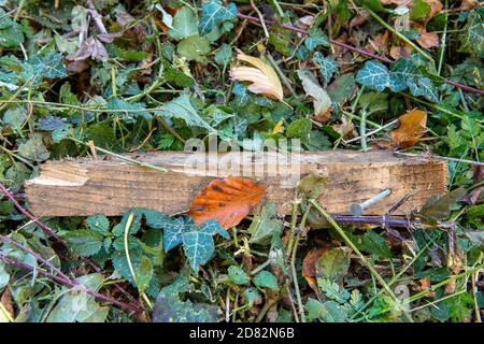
**Question:** How long would the cut wooden log @ x=199, y=170 be if I held it up to a ruler?
1. 36.6 centimeters 2. 79.3 centimeters 3. 171.5 centimeters
**Answer:** 1

**Question:** Could you tell me how long the orange fallen leaf @ x=226, y=201 is in the real world?
1. 6.9 centimeters 2. 3.3 centimeters 3. 1.5 centimeters
**Answer:** 1

**Question:** What's the range from the camera to the cut wooden log @ x=199, y=170?
1. 32.3 centimeters 2. 70.2 centimeters
**Answer:** 2

**Question:** How wide does the hand have to open to take the orange fallen leaf @ x=226, y=201?
1. 2.1 centimeters 2. 4.2 centimeters
**Answer:** 2

**Question:** Quick one: depth of the orange fallen leaf @ x=226, y=201?
1. 330.6 centimeters 2. 70.3 centimeters 3. 152.5 centimeters
**Answer:** 2

